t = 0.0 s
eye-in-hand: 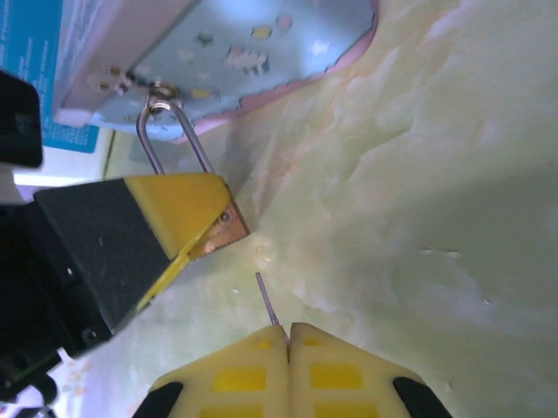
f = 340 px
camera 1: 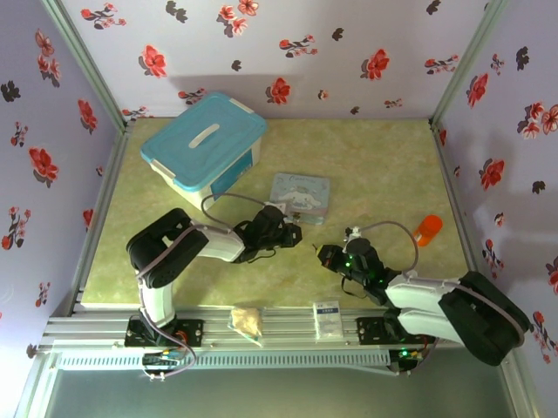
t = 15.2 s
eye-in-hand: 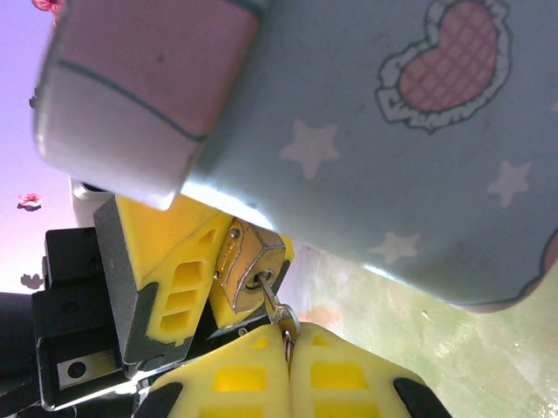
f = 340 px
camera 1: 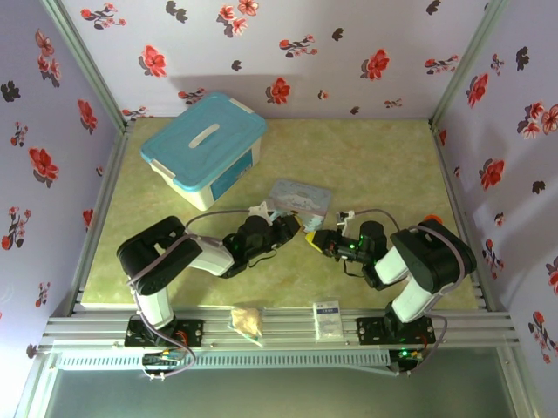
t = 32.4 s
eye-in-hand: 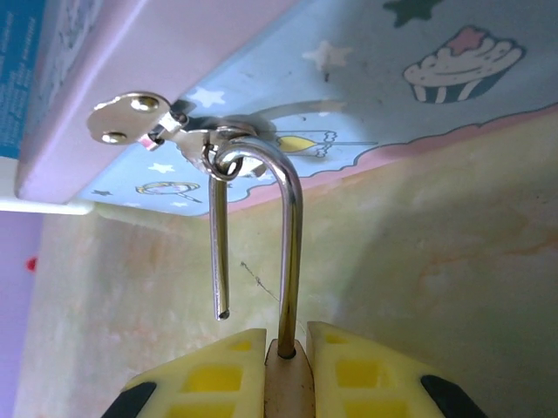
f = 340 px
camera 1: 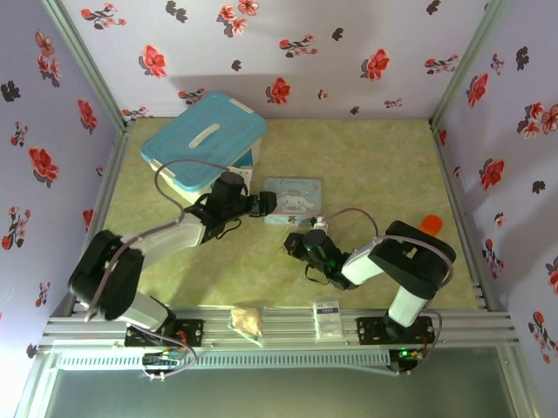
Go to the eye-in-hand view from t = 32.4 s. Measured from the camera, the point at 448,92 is 0.064 meters away.
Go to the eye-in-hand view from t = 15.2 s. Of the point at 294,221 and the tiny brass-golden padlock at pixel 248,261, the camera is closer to the point at 294,221.
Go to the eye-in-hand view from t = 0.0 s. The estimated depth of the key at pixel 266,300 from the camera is 0.147 meters.
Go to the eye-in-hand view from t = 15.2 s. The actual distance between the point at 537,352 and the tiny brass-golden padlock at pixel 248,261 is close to 0.087 meters.
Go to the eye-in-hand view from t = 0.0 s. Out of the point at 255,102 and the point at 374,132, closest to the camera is the point at 374,132.
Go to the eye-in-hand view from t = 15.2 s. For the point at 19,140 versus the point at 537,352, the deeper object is the point at 19,140.
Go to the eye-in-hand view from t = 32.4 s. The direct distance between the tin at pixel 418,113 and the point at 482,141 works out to 0.020 meters.
